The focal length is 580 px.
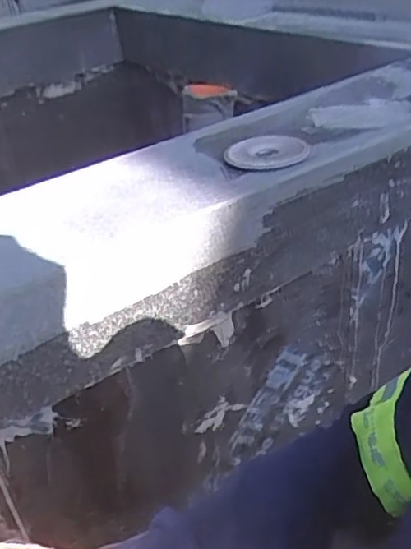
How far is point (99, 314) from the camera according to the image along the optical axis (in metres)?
0.570

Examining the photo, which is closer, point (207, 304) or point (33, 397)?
point (33, 397)

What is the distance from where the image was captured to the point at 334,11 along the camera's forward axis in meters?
1.219

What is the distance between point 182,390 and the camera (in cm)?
72.2

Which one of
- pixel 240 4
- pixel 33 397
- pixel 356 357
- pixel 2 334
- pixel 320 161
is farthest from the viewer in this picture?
pixel 240 4

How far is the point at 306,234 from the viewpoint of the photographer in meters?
0.693

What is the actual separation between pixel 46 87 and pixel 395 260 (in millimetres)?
1229

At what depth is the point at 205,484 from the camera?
2.715ft

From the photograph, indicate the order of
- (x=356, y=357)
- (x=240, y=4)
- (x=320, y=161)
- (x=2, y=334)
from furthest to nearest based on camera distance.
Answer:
1. (x=240, y=4)
2. (x=356, y=357)
3. (x=320, y=161)
4. (x=2, y=334)

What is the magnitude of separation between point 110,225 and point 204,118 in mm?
448

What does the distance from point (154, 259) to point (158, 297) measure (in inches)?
1.94

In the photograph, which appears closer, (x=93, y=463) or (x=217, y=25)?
(x=93, y=463)

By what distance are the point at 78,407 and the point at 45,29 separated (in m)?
1.303

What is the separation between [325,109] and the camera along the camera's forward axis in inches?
31.17

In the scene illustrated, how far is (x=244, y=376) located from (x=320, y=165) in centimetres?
30.2

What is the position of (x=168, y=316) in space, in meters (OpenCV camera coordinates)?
(-0.039, 0.046, 0.629)

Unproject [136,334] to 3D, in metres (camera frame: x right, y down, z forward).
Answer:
(-0.073, 0.063, 0.611)

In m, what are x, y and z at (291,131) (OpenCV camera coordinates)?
(0.106, -0.173, 0.729)

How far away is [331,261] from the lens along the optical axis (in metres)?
0.764

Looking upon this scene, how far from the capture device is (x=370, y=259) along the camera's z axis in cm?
83.4

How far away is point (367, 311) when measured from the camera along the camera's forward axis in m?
0.886

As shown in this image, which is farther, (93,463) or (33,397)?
(93,463)

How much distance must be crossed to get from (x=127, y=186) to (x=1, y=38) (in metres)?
1.134
